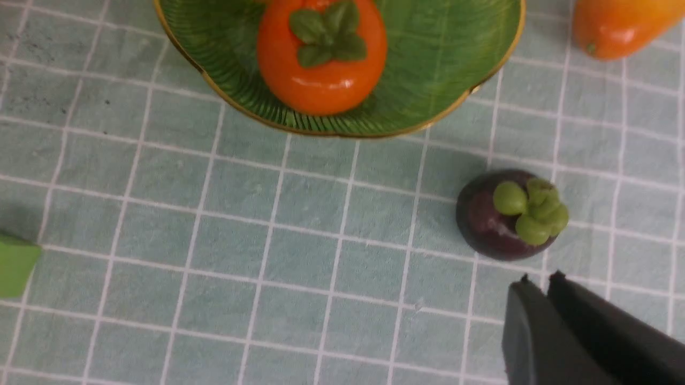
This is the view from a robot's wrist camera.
What distance is the point at (402, 153) from the camera at? Measure in centimetres. 34.7 cm
If I drew a straight line from the point at (380, 317) to the point at (430, 215), how long would it be? Measure in centimetres. 7.9 cm
Under 70 cm from the camera, the point at (430, 215)? Yes or no? yes
In three-dimensional space, how far apart are the point at (402, 153) and the point at (206, 264)? Measure in centimetres. 15.5 cm
Let me know the depth of the point at (103, 99). Measure in centimetres. 33.2 cm
How far off is the point at (114, 24) from whoever took this picture? Measure in centimetres. 34.0 cm
